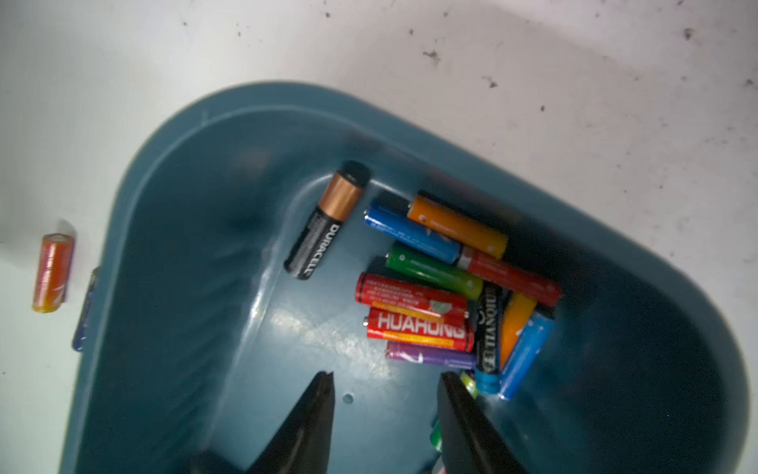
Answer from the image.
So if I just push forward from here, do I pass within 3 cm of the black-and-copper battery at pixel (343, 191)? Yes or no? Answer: No
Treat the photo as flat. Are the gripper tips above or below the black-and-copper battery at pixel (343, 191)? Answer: Below
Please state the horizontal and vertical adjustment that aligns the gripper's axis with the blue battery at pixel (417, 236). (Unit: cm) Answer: Right by 1.5 cm, up by 3.8 cm
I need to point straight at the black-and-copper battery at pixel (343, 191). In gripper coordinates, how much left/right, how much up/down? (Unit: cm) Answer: Left by 1.6 cm, up by 5.4 cm
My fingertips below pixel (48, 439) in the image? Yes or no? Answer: No
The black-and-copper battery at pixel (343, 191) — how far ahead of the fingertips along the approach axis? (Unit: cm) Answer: About 4.5 cm
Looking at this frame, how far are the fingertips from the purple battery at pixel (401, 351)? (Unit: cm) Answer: About 3.0 cm
